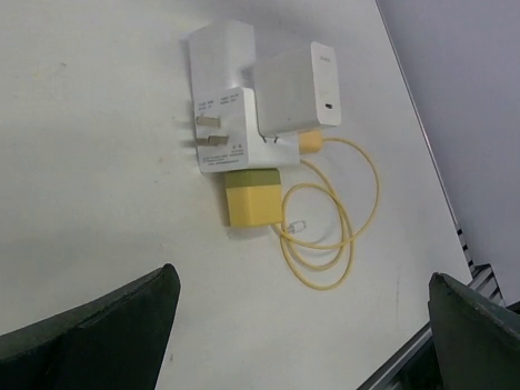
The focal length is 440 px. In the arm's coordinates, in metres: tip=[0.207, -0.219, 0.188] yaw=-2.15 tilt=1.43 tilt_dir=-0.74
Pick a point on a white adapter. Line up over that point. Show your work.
White adapter: pixel (219, 115)
Spot straight below the gripper: (85, 346)
Error right in the image ≈ 0.037 m
Error up in the image ≈ 0.175 m
Image right, in the arm's axes = (cos(yaw), sin(yaw)) = (cos(-2.15), sin(-2.15)) = (-0.547, -0.837)
Image up, in the arm's axes = (-sin(yaw), cos(yaw)) = (0.837, -0.547)
Move = error right × image right + error up × image up = 0.037 × (-0.547, -0.837) + 0.175 × (0.837, -0.547) = (0.126, -0.127) m
New position = tip + move = (0.207, -0.219) + (0.126, -0.127) = (0.333, -0.346) m
Length of the move = √(0.126² + (-0.127)²) = 0.179 m
Lined up before moving (within 0.02 m)? 0.179 ≥ 0.02, so no
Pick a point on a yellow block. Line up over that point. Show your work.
Yellow block: pixel (253, 198)
Spot straight below the gripper: (85, 346)
Error right in the image ≈ 0.081 m
Error up in the image ≈ 0.122 m
Image right, in the arm's axes = (cos(yaw), sin(yaw)) = (cos(-2.15), sin(-2.15)) = (-0.547, -0.837)
Image up, in the arm's axes = (-sin(yaw), cos(yaw)) = (0.837, -0.547)
Move = error right × image right + error up × image up = 0.081 × (-0.547, -0.837) + 0.122 × (0.837, -0.547) = (0.058, -0.135) m
New position = tip + move = (0.207, -0.219) + (0.058, -0.135) = (0.265, -0.354) m
Length of the move = √(0.058² + (-0.135)²) = 0.147 m
Lined up before moving (within 0.02 m)? 0.147 ≥ 0.02, so no
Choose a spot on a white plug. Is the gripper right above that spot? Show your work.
White plug: pixel (297, 91)
Spot straight below the gripper: (85, 346)
Error right in the image ≈ 0.053 m
Error up in the image ≈ 0.167 m
Image right, in the arm's axes = (cos(yaw), sin(yaw)) = (cos(-2.15), sin(-2.15)) = (-0.547, -0.837)
Image up, in the arm's axes = (-sin(yaw), cos(yaw)) = (0.837, -0.547)
Move = error right × image right + error up × image up = 0.053 × (-0.547, -0.837) + 0.167 × (0.837, -0.547) = (0.111, -0.136) m
New position = tip + move = (0.207, -0.219) + (0.111, -0.136) = (0.318, -0.355) m
Length of the move = √(0.111² + (-0.136)²) = 0.176 m
Lined up (within 0.02 m)? 0.176 ≥ 0.02, so no
